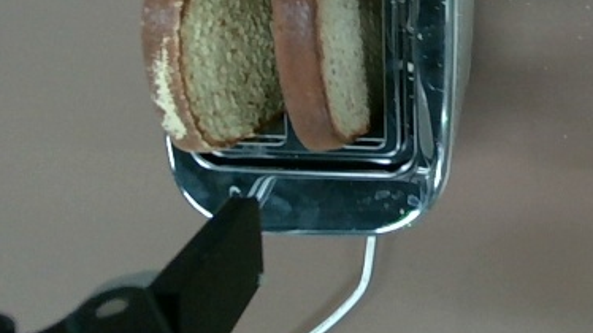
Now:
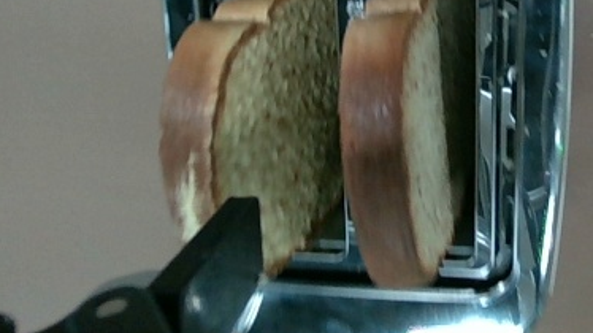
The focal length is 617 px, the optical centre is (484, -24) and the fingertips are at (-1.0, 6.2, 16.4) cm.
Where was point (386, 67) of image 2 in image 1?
out of view
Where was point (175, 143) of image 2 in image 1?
[152, 31]
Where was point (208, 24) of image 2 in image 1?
out of view
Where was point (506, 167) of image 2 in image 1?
[408, 70]
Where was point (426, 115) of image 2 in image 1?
[341, 19]
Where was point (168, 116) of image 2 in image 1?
[147, 11]
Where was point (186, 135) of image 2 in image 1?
[160, 24]
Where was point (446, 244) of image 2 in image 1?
[361, 129]
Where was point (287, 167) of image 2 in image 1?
[239, 68]
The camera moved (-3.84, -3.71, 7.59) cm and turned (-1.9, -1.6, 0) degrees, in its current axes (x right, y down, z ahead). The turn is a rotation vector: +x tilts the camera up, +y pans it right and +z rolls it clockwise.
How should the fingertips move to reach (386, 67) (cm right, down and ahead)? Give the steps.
Match in image 1: out of view, so can't triangulate
Estimated depth ≈ 18.6 cm
Right of the camera = (x - centre x) × depth / focal length = (386 - 484) × 18.6 / 617 = -3.0 cm
Down from the camera = (y - centre y) × depth / focal length = (67 - (-24)) × 18.6 / 617 = 2.7 cm
Offset = (right, down, depth) - fingertips = (-3.0, 2.7, 18.6) - (-1.0, 6.2, 16.4) = (-2.0, -3.5, 2.2) cm
Would the fingertips close on that exact spot? no
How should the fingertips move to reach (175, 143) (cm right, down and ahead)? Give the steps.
Match in image 1: (152, 31)
Lens distortion: small
Corrected for the turn = (152, 31) rotated by (1.9, 1.6, 0) degrees = (175, 10)
Parallax in y = 10 - 143 = -133 px
Pixels from centre = 10 - (-24) = 34 px
Depth = (focal length × move down - pixels from centre × move ahead) / parallax = (617 × (-3.71) - 34 × 7.59) / (-133) = (-2289.07 - 258.06) / (-133) = -2547.13 / (-133) = 19.2 cm
Right of the camera = (x - centre x) × depth / focal length = (175 - 484) × 19.2 / 617 = -9.6 cm
Down from the camera = (y - centre y) × depth / focal length = (143 - (-24)) × 19.2 / 617 = 5.2 cm
Offset = (right, down, depth) - fingertips = (-9.6, 5.2, 19.2) - (-1.0, 6.2, 16.4) = (-8.6, -1.0, 2.8) cm
Would the fingertips close on that exact spot? no
